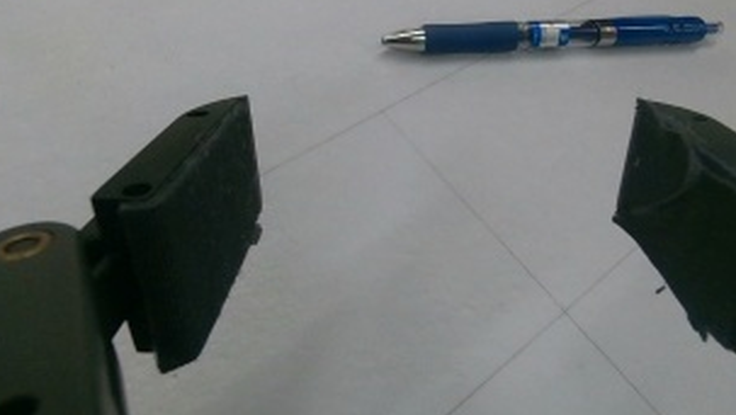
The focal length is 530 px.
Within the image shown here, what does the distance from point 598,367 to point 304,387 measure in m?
0.083

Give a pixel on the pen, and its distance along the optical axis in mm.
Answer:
[552, 35], 204 mm

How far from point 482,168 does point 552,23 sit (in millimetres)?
74

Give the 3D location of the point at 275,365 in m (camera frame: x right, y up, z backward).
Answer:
(-0.024, -0.042, -0.146)

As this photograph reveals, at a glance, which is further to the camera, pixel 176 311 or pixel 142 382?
pixel 142 382

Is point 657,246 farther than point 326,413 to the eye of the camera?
No

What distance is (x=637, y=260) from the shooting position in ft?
0.545

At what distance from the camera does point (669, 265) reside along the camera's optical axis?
0.092m

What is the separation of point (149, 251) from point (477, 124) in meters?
0.139

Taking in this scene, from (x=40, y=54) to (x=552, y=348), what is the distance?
0.201m

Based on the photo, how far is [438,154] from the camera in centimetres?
18.3

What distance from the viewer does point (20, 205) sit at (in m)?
0.166

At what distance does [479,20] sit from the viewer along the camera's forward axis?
217mm

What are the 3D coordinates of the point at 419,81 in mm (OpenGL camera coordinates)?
(20, 48, -199)

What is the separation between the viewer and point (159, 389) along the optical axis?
0.142 meters

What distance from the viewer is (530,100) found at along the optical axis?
198 millimetres

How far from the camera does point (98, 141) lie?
0.178 meters

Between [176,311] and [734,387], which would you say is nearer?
[176,311]
